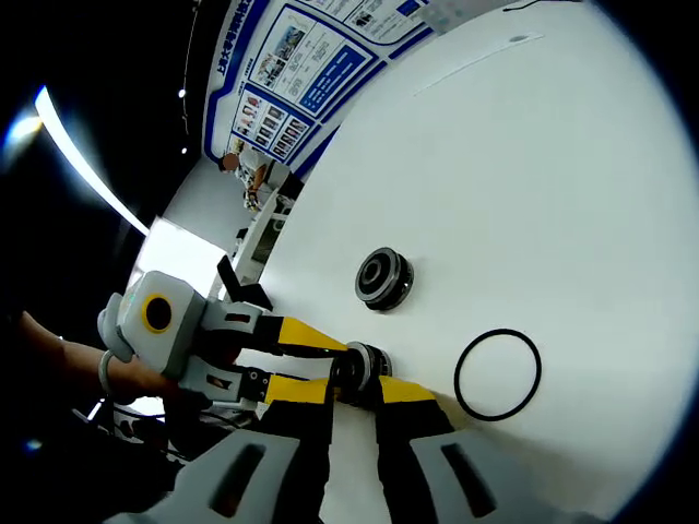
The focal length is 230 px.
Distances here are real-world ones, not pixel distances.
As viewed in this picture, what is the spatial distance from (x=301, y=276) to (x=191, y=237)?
14.163ft

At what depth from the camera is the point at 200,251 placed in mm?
3557

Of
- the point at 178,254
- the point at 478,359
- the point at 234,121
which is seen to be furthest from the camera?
the point at 178,254

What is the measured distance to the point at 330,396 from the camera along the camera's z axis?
8.5cm

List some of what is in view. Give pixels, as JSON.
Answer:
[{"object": "loose black rubber ring", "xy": [497, 374]}]

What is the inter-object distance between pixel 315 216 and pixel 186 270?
420.7cm

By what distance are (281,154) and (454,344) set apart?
3665mm

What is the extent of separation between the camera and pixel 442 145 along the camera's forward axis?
194 mm

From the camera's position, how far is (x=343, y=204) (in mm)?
329

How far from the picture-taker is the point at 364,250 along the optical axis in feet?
0.742

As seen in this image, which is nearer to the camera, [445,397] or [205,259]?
[445,397]

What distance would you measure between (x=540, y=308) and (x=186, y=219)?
4733 millimetres

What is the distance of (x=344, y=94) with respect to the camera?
1890 millimetres

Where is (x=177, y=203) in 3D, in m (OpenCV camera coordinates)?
(-3.345, -1.265, 3.310)

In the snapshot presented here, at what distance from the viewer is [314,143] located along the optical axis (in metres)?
2.730

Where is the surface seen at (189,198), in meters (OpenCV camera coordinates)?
(-3.127, -1.373, 3.429)

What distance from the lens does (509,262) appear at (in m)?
0.102

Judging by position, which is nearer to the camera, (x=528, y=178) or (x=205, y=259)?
(x=528, y=178)
